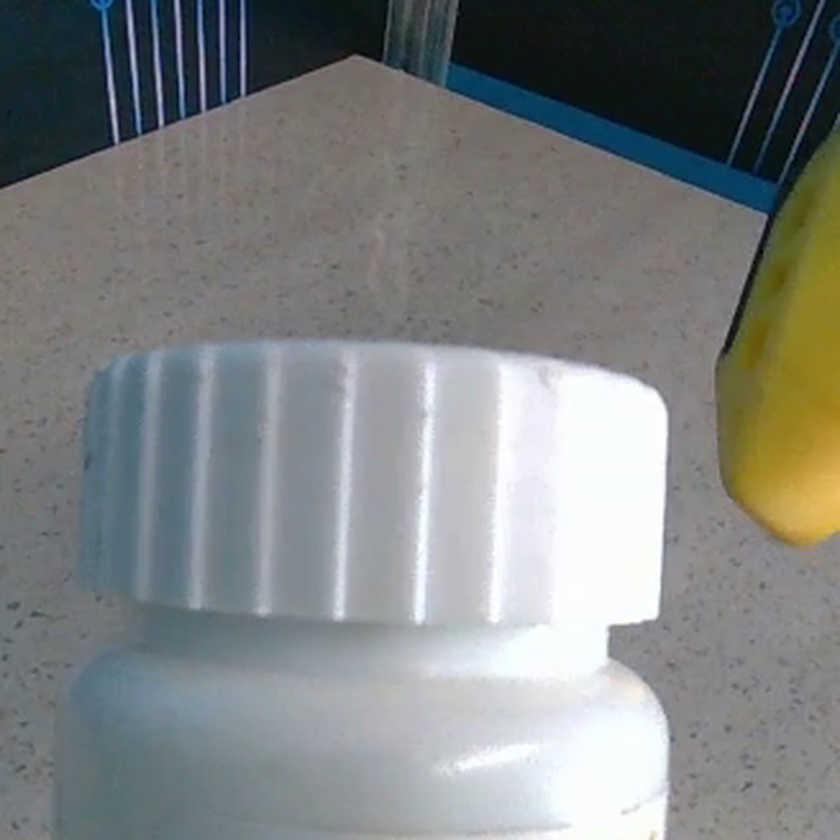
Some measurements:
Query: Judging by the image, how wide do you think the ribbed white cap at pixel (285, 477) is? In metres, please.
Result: 0.015 metres
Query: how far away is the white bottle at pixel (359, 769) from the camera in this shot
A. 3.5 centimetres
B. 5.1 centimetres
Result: B. 5.1 centimetres
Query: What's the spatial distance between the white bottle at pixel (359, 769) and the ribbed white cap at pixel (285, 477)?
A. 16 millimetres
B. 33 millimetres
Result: A. 16 millimetres
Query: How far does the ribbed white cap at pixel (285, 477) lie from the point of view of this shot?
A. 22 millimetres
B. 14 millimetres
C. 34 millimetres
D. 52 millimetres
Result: D. 52 millimetres
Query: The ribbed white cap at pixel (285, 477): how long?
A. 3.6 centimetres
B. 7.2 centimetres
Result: A. 3.6 centimetres
